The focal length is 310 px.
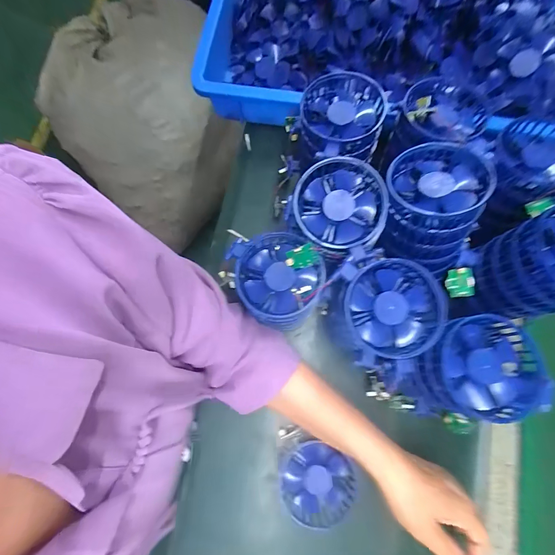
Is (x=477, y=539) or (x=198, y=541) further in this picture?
(x=198, y=541)

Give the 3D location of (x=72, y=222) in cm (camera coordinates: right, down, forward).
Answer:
(-11.5, -3.1, 17.5)

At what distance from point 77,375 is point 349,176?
0.284 m

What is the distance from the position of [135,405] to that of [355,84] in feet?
1.273

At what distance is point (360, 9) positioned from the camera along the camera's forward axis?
411 mm

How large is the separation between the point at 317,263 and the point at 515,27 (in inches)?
15.47

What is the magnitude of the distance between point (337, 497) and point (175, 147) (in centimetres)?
98.4

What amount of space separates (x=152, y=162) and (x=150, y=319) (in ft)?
3.218

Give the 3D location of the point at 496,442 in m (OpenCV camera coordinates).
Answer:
(0.270, 0.203, 0.387)

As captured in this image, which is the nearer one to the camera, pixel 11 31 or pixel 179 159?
pixel 11 31

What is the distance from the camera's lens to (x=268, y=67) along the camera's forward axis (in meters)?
0.466

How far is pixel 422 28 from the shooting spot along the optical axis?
16.17 inches

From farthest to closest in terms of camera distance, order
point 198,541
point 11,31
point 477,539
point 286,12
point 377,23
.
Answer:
1. point 11,31
2. point 286,12
3. point 377,23
4. point 198,541
5. point 477,539

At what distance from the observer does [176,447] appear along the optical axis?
29.9 cm

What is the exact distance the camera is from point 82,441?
189mm

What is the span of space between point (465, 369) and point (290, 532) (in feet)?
0.930

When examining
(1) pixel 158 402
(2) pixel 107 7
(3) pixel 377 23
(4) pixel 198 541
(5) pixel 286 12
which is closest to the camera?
(1) pixel 158 402

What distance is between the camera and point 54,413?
16.0 centimetres

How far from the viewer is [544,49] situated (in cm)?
37.8

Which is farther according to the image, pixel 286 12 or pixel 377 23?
pixel 286 12

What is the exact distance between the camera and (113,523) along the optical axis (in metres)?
0.198

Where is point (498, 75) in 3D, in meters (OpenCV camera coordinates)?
(0.287, -0.263, 0.407)

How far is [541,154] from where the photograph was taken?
1.090 ft
